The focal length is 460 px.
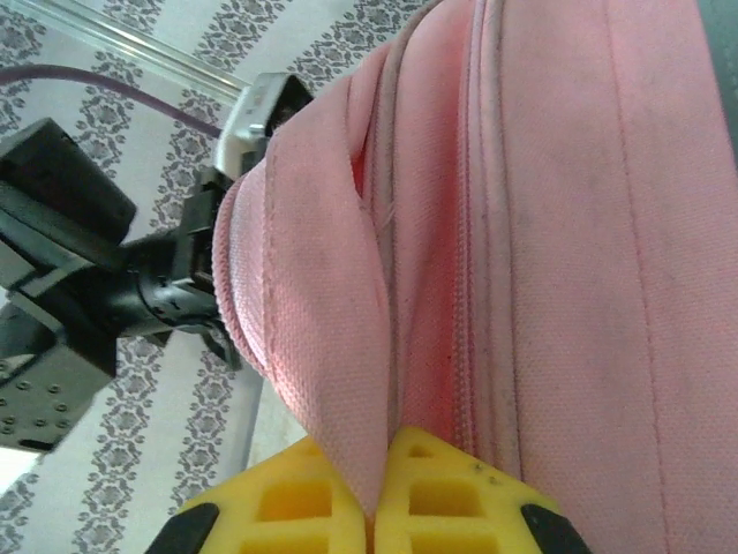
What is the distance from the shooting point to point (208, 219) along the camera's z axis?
0.196 m

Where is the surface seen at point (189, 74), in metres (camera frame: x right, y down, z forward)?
(-0.312, -0.360, 0.782)

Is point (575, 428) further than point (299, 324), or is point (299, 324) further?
point (575, 428)

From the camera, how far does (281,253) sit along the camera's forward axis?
0.269ft

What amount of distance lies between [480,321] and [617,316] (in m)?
0.036

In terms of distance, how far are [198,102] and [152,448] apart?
608 millimetres

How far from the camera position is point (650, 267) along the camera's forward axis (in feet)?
0.374

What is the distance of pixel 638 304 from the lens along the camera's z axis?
0.112 meters

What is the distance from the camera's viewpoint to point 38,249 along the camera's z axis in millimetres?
216

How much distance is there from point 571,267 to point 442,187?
0.122 ft

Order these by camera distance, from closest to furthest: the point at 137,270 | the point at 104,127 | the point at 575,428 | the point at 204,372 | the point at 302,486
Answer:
the point at 302,486
the point at 575,428
the point at 137,270
the point at 104,127
the point at 204,372

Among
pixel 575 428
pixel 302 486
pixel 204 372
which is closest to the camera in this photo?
pixel 302 486

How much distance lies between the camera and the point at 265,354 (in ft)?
0.242

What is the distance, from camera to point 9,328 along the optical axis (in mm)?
244

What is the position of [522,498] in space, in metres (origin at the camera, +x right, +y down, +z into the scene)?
(0.022, 0.031, 0.065)

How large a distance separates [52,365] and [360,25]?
0.581 metres

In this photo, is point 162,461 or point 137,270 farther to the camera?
point 162,461

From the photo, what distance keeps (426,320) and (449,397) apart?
1.8 cm

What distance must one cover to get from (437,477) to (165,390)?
0.805 m

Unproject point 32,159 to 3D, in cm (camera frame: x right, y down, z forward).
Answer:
(-15.1, -5.5, 20.1)

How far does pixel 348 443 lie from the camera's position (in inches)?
2.78

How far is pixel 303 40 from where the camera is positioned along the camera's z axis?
67.8cm

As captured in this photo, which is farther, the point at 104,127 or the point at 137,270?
the point at 104,127
